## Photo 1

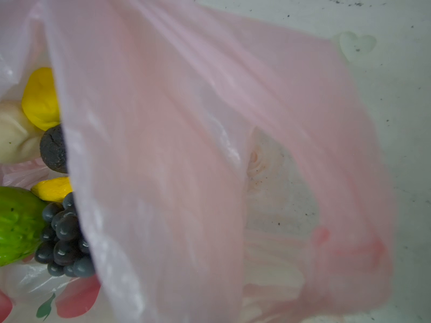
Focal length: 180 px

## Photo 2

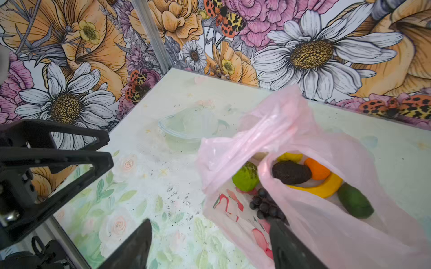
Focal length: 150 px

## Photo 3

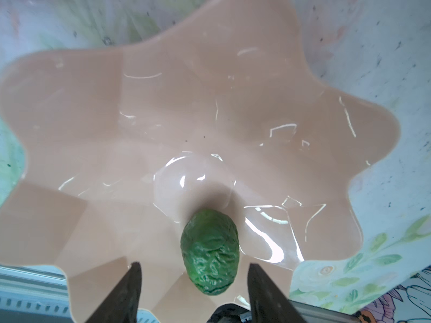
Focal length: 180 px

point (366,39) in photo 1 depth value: 0.21 metres
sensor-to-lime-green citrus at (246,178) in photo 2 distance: 0.36 metres
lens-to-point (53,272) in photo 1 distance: 0.14 metres
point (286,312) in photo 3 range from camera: 0.06 metres
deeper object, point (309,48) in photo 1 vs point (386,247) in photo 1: point (309,48) in photo 1
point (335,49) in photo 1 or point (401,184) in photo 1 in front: point (401,184) in photo 1
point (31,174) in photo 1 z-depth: 0.20 metres
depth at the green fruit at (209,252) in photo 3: 0.14 metres
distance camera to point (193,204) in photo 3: 0.18 metres
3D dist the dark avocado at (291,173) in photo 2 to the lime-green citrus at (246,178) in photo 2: 0.11 metres
